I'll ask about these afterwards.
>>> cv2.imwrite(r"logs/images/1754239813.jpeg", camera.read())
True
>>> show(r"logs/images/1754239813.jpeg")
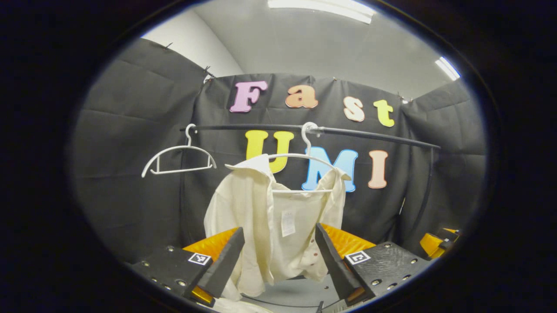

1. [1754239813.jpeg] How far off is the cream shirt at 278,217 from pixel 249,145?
27.0 inches
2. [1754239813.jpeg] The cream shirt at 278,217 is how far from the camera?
15.2 inches
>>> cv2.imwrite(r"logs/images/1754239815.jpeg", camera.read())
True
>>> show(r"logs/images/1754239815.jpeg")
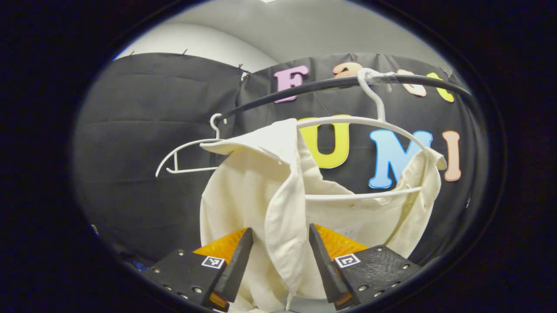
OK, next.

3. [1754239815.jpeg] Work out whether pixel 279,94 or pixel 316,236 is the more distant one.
Pixel 279,94
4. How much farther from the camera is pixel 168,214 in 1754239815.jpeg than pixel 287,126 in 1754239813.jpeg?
9.8 inches
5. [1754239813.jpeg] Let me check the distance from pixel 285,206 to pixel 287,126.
10.6 inches
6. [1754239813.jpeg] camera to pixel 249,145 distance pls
37.9 inches
